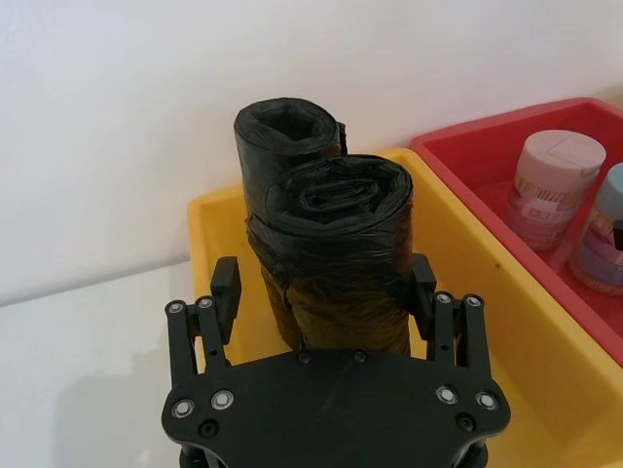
How much extra depth does pixel (54,387) have over the garbage bag seen at (336,253), in cm? Format: JSON
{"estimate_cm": 13.3}
Please tell me the depth of pixel (318,222) as seen from the camera. I need it in cm. Format: JSON
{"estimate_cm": 13.3}
Taking 63 centimeters as the threshold, is pixel (34,373) beyond it from the camera? Format: JSON
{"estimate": false}
For this image, is pixel (52,108) less than 10 centimeters away from the camera? Format: JSON
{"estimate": false}
